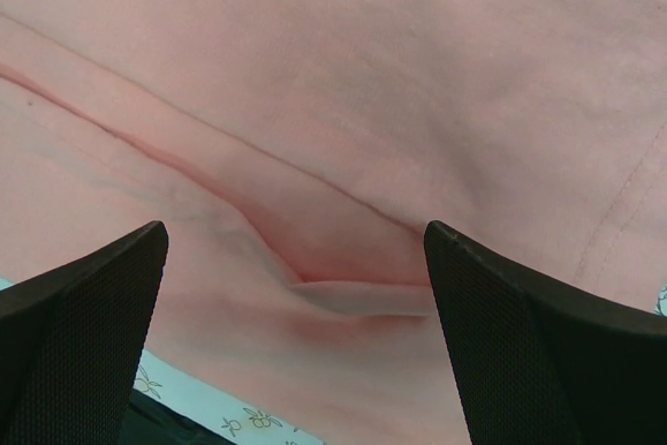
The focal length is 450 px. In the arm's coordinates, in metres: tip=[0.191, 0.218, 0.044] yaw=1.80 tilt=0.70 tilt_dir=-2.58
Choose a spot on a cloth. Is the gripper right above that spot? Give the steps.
Cloth: at (294, 78)
Going straight down, the gripper lands at: (317, 205)
Offset right in the picture ≈ -0.009 m
Offset up in the picture ≈ 0.048 m
Picture right, in the arm's axes = (cos(yaw), sin(yaw)) = (cos(1.80), sin(1.80)) = (-0.227, 0.974)
Picture up, in the arm's axes = (-sin(yaw), cos(yaw)) = (-0.974, -0.227)
Move = offset right × picture right + offset up × picture up = -0.009 × (-0.227, 0.974) + 0.048 × (-0.974, -0.227) = (-0.045, -0.020) m
Goal = tip + move = (0.191, 0.218) + (-0.045, -0.020) = (0.146, 0.198) m
Distance to move = √((-0.045)² + (-0.020)²) = 0.049 m
Lined up (within 0.02 m)? 0.049 ≥ 0.02, so no
